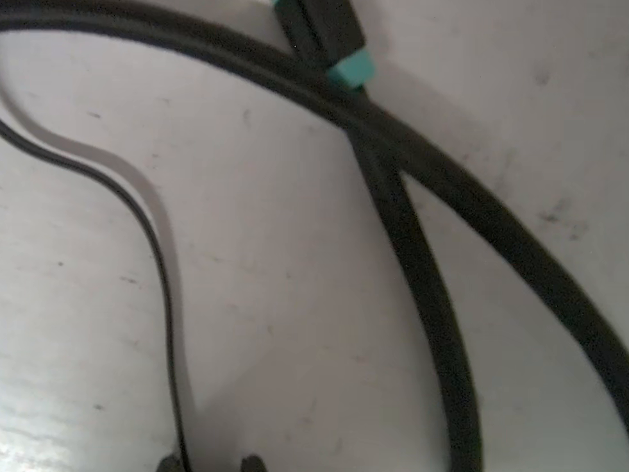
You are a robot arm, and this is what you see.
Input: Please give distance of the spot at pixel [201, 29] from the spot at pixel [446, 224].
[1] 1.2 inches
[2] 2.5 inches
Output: 2
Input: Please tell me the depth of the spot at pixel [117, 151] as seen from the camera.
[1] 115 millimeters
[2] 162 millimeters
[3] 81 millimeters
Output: 3
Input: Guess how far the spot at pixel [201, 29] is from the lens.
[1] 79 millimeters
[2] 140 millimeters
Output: 1
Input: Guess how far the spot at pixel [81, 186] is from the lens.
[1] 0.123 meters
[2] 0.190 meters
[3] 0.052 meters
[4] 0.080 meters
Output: 4
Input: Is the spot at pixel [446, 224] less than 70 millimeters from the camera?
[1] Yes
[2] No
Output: 2
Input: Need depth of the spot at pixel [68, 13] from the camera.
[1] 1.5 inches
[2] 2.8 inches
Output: 2
